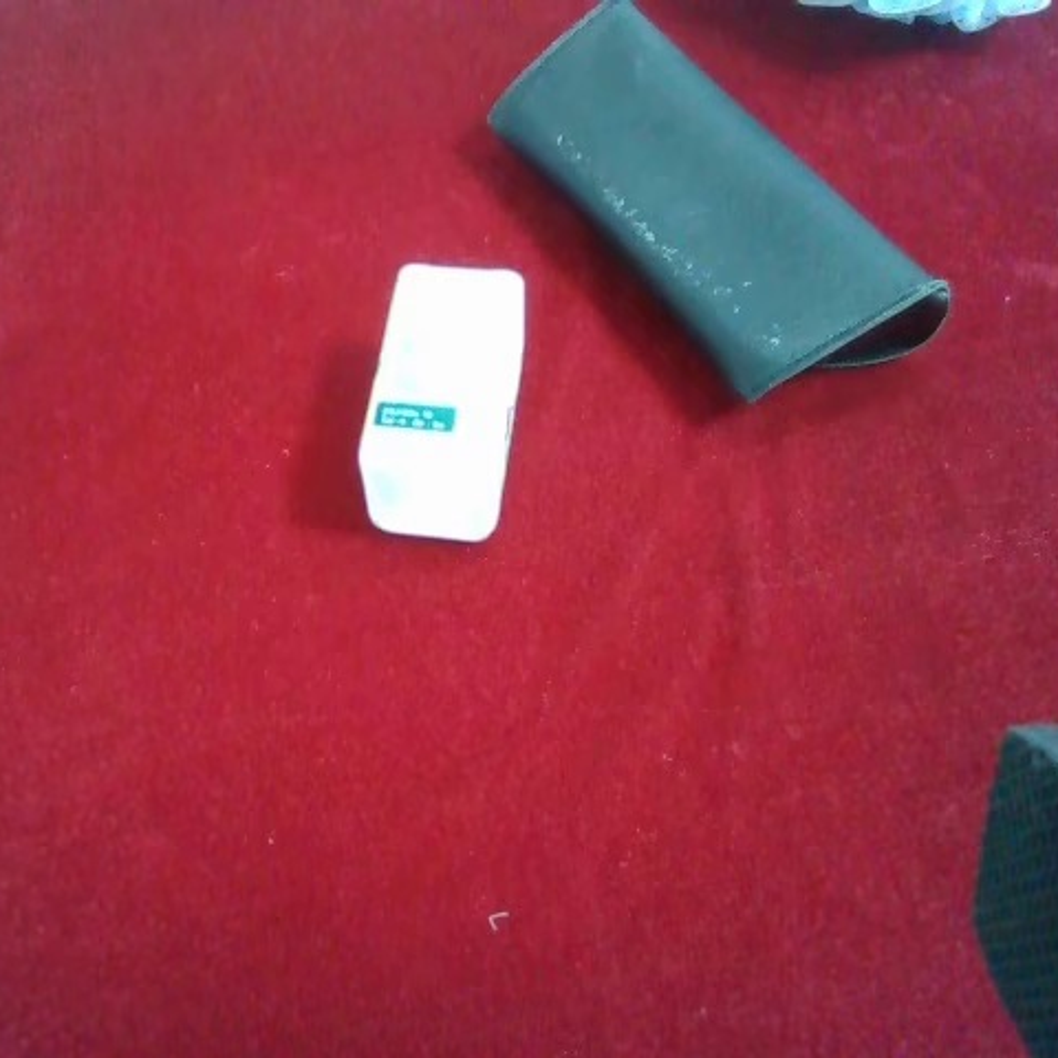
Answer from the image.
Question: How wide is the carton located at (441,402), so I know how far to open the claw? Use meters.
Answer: It's about 0.044 meters across.

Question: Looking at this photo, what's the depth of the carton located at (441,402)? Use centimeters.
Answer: It's roughly 40.1 centimeters from the lens.

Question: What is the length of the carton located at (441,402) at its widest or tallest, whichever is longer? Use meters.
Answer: 0.087 meters or so.

